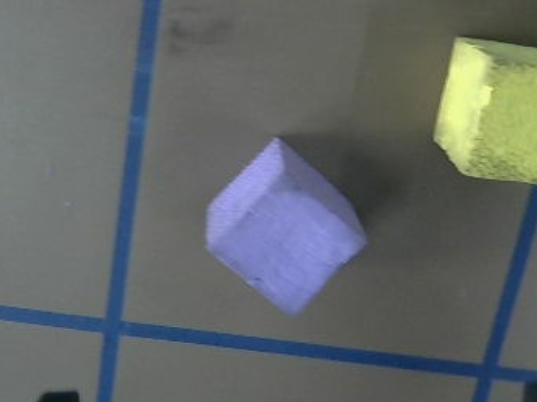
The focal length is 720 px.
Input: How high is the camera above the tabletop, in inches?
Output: 15.8
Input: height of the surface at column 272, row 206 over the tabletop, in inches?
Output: 2.3
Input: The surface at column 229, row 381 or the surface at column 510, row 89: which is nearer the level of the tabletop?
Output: surface at column 229, row 381
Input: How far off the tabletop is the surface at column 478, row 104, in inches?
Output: 2.3
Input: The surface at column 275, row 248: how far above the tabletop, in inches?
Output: 2.3
